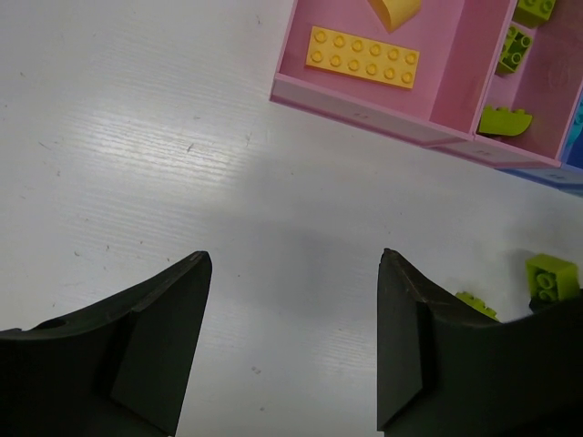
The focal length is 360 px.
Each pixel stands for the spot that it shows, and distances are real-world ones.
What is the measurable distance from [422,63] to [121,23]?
25.7 cm

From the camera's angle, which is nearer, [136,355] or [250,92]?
[136,355]

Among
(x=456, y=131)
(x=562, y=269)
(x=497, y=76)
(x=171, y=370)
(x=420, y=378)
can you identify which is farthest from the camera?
(x=497, y=76)

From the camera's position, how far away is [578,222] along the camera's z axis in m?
0.36

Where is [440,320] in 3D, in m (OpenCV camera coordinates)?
(0.030, 0.020, 0.071)

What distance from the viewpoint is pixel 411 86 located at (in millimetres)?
308

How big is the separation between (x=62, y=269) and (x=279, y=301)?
19.0cm

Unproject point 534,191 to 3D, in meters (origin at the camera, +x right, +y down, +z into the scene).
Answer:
(0.238, -0.030, 0.348)

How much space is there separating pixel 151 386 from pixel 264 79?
0.27 meters

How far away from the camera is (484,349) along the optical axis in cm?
5.3

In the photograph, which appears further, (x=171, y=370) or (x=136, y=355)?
(x=171, y=370)

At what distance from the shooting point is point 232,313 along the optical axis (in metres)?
0.33

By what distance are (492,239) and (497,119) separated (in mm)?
117

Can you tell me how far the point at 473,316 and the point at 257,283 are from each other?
0.26m

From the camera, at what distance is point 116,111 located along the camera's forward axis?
0.29 metres

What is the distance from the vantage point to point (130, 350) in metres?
0.08

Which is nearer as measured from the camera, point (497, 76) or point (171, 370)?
point (171, 370)

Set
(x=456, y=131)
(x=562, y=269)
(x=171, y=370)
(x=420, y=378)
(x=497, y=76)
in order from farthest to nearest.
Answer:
(x=497, y=76), (x=562, y=269), (x=456, y=131), (x=171, y=370), (x=420, y=378)

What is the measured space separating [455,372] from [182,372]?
0.288 feet

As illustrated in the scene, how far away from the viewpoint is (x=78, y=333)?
6.2cm

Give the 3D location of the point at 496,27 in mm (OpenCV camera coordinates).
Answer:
(150, -143, 260)

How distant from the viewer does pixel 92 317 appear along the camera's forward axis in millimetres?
79

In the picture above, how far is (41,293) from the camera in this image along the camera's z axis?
12.01 inches
